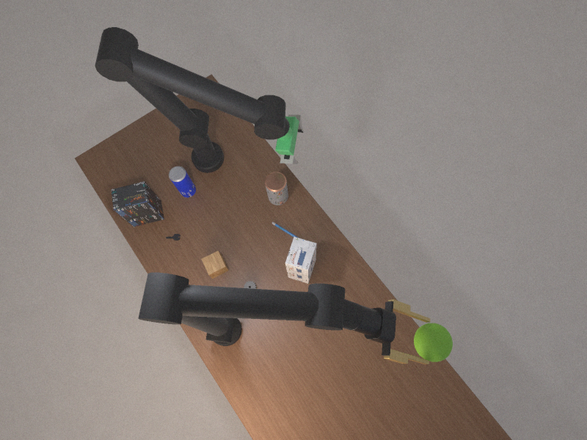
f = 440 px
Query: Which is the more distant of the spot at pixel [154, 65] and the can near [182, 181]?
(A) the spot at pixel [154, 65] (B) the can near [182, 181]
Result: B
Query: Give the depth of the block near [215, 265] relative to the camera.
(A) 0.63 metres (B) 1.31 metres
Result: B
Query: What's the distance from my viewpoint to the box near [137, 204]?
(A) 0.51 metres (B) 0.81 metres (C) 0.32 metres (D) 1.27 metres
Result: D
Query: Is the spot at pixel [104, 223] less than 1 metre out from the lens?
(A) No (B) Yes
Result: A
